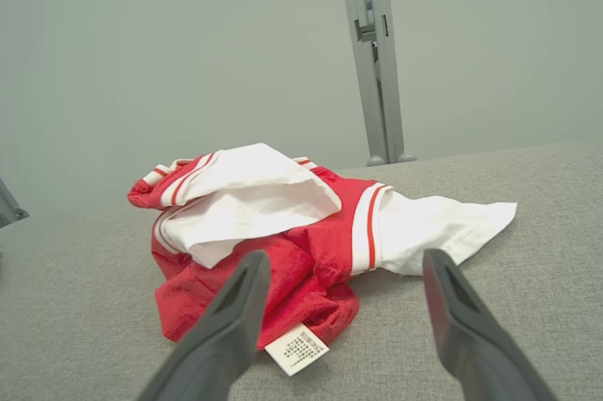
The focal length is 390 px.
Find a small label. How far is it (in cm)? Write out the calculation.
Location: (295, 348)
Edges: (277, 362), (316, 336)
Size in pixels = sqrt((316 - 277)^2 + (362 - 336)^2) = 47 px
Physical size ≈ 2.6 cm
Depth = focal length * physical size / size in pixels = 390 * 2.6 / 47 = 21.6 cm
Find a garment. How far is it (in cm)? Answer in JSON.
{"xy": [375, 234], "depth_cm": 26.6}
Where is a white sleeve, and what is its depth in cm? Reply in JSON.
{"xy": [438, 222], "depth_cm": 27.2}
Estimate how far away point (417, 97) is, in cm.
74.3
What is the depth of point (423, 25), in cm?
67.5
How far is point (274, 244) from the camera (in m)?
0.264
